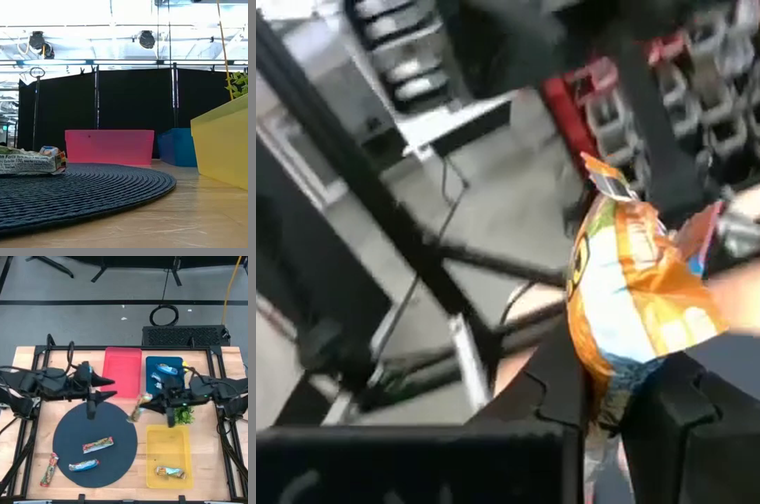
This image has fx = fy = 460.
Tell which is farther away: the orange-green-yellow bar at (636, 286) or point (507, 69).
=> Point (507, 69), I'd say.
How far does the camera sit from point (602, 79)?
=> Maybe 7 feet.
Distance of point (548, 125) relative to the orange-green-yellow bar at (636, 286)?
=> About 9 feet, straight-line.
